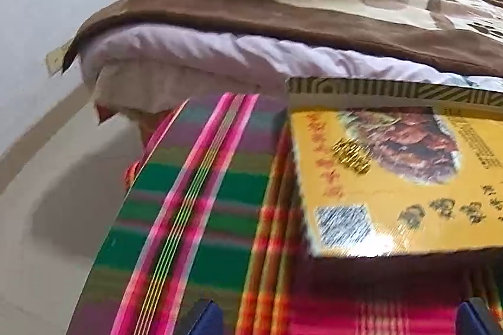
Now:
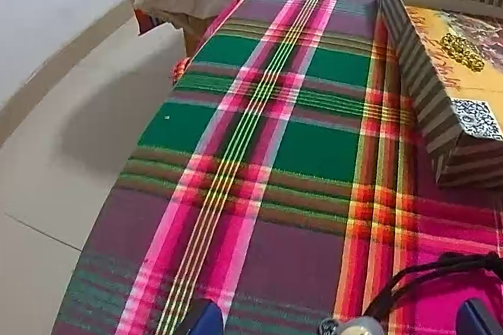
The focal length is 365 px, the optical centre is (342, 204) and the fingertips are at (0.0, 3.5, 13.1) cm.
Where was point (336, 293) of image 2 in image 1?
out of view
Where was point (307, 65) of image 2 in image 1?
[218, 188]
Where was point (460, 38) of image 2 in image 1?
[352, 141]
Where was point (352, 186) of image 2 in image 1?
[243, 292]
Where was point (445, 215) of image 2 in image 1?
[314, 310]
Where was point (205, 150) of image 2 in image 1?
[140, 271]
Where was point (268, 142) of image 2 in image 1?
[184, 262]
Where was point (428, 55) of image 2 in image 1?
[310, 173]
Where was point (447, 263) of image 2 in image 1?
out of view
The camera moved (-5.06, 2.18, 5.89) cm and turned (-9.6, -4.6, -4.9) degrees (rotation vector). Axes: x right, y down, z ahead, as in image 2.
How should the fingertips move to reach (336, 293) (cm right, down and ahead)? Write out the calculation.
Match in image 1: out of view, so can't triangulate
Estimated depth ~ 13.3 cm
Right of the camera = (x - centre x) * depth / focal length = (336 - 342) * 13.3 / 365 = -0.2 cm
Down from the camera = (y - centre y) * depth / focal length = (293 - 204) * 13.3 / 365 = 3.2 cm
From the fingertips = (right, down, depth) - fingertips = (-0.2, 3.2, 13.3) - (0.0, 3.5, 13.1) = (-0.2, -0.3, 0.2) cm
Between the fingers? yes
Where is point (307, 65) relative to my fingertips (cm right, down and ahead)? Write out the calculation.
Match in image 1: (218, 188)
Lens distortion: too large to triangulate
Estimated depth ~ 21.6 cm
Right of the camera ~ -2.2 cm
Down from the camera ~ -8.7 cm
From the fingertips = (right, down, depth) - fingertips = (-2.2, -8.7, 21.6) - (0.0, 3.5, 13.1) = (-2.2, -12.2, 8.5) cm
Between the fingers? no
